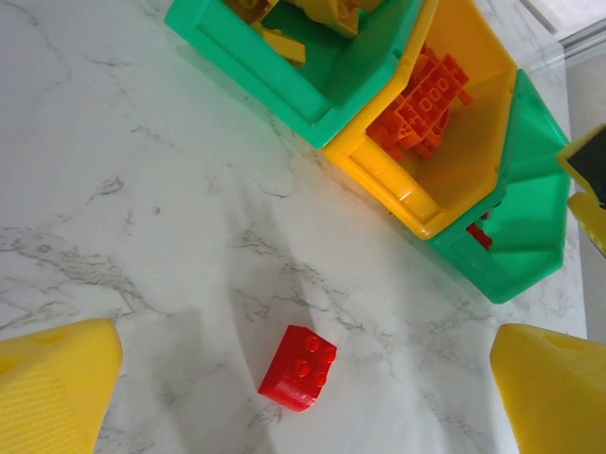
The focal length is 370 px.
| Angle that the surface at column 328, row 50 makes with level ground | 3 deg |
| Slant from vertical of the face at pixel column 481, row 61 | 11 deg |
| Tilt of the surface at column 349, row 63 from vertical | 0 deg |
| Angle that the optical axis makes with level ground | 54 deg |
